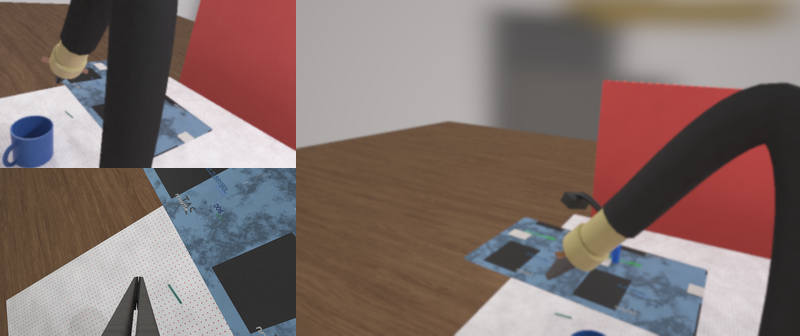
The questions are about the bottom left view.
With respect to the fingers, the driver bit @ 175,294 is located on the right.
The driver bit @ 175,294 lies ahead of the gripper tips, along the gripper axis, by 6 cm.
